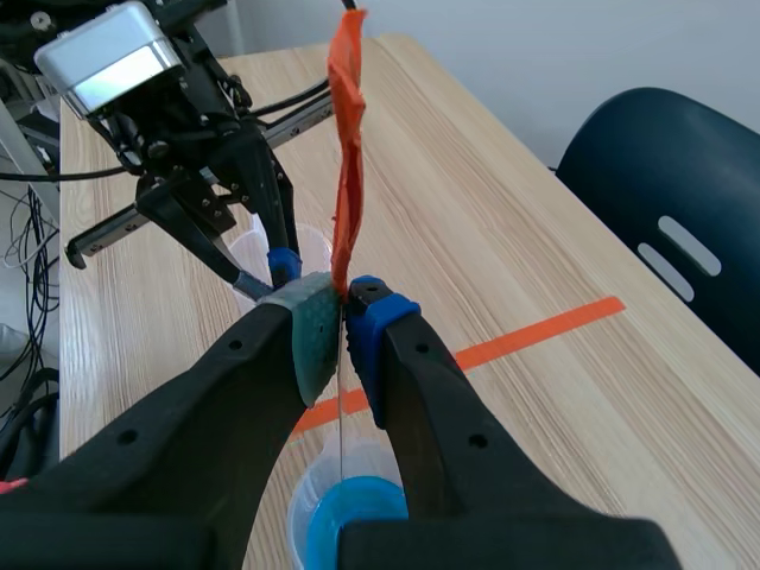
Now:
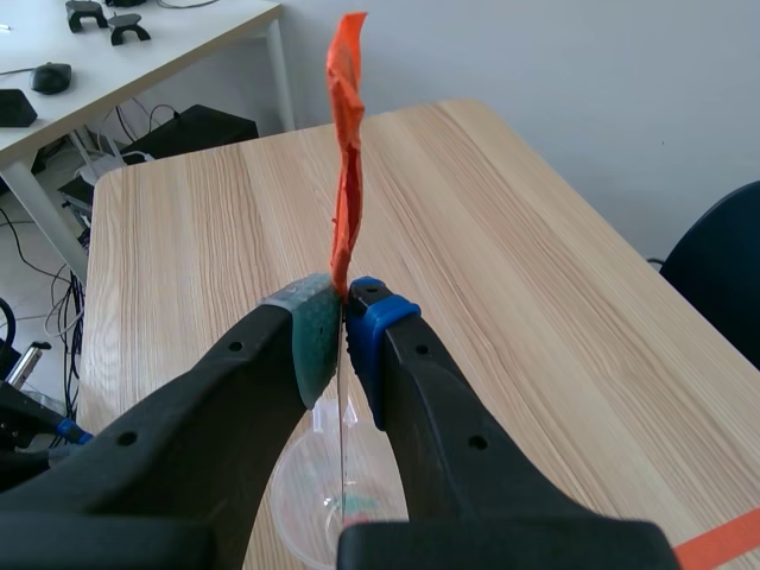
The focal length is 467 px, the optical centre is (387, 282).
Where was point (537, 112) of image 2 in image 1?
[467, 55]
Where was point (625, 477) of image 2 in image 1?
[497, 290]
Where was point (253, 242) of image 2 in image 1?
hidden
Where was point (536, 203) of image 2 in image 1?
[451, 114]
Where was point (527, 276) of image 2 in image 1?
[438, 164]
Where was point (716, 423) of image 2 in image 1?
[570, 258]
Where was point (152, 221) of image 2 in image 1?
hidden
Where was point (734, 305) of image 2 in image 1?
[608, 197]
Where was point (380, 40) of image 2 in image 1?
out of view
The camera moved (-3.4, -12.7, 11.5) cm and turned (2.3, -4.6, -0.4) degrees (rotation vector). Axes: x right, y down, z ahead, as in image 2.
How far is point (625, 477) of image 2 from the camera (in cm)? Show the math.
In image 1: (497, 290)
Lens distortion: small
Corrected for the turn = (497, 290) rotated by (-2.3, 4.6, 0.4) degrees = (538, 310)
Parallax in y = 310 - 477 = -167 px
Pixels from centre = 310 - 282 = 28 px
Depth = (focal length * move down - pixels from centre * move ahead) / parallax = (467 * (-12.7) - 28 * 11.5) / (-167) = (-5930.9 - 322) / (-167) = -6252.9 / (-167) = 37.4 cm
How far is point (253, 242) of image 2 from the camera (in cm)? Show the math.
In image 1: hidden, so can't triangulate
Estimated depth ~ 56.1 cm
